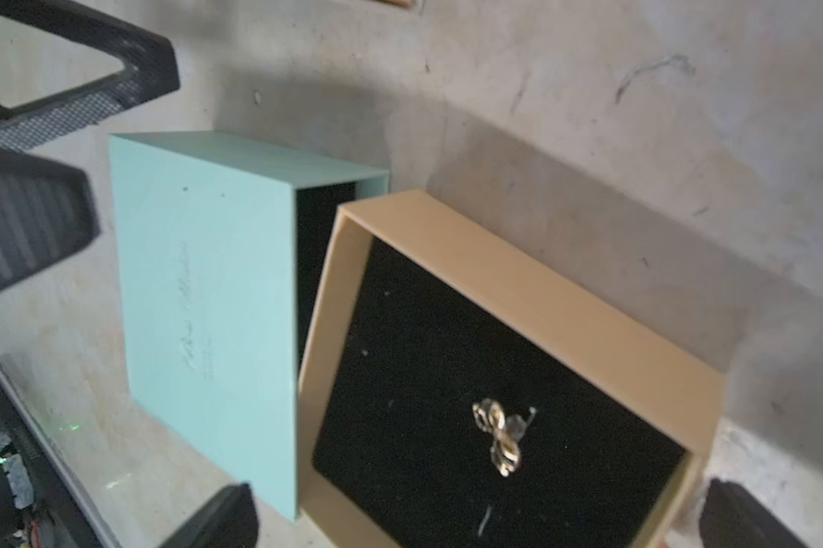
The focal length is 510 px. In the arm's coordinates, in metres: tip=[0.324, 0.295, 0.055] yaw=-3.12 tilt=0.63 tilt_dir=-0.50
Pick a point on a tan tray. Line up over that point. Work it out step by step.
Tan tray: pixel (520, 267)
Spot straight below the gripper: (534, 439)
Error right in the picture ≈ -0.011 m
Error up in the picture ≈ 0.031 m
Picture right, in the arm's axes = (cos(yaw), sin(yaw)) = (cos(-3.12), sin(-3.12)) = (-1.000, -0.022)
Picture up, in the arm's axes = (-sin(yaw), cos(yaw)) = (0.022, -1.000)
Move = error right × picture right + error up × picture up = -0.011 × (-1.000, -0.022) + 0.031 × (0.022, -1.000) = (0.012, -0.031) m
Target = tip + move = (0.324, 0.295) + (0.012, -0.031) = (0.336, 0.264) m
Distance to move = √(0.012² + (-0.031)²) = 0.033 m
Lined up to begin with (within 0.02 m)? 0.033 ≥ 0.02, so no
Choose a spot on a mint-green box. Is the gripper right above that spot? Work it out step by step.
Mint-green box: pixel (199, 257)
Spot straight below the gripper: (534, 439)
Error right in the picture ≈ -0.102 m
Error up in the picture ≈ 0.026 m
Picture right, in the arm's axes = (cos(yaw), sin(yaw)) = (cos(-3.12), sin(-3.12)) = (-1.000, -0.022)
Picture up, in the arm's axes = (-sin(yaw), cos(yaw)) = (0.022, -1.000)
Move = error right × picture right + error up × picture up = -0.102 × (-1.000, -0.022) + 0.026 × (0.022, -1.000) = (0.103, -0.024) m
Target = tip + move = (0.324, 0.295) + (0.103, -0.024) = (0.427, 0.271) m
Distance to move = √(0.103² + (-0.024)²) = 0.106 m
Lined up (within 0.02 m)? 0.106 ≥ 0.02, so no
